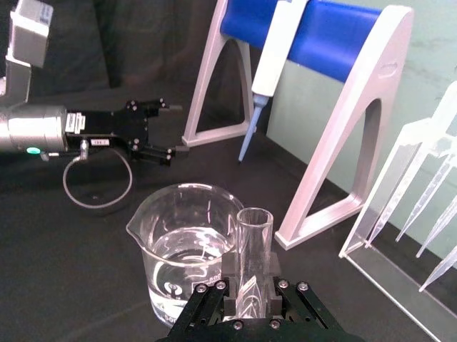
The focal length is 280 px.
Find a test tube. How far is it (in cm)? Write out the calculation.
Position in the image: (253, 278)
Edge pixels: (237, 262), (268, 263)
Size in pixels = √((268 - 237)² + (263 - 262)²) = 31 px
Real size ≈ 1.6 cm
Depth = focal length · real size / size in pixels = 280 · 1.6 / 31 = 14.5 cm
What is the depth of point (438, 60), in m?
0.560
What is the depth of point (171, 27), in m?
0.733
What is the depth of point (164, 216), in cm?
26.7
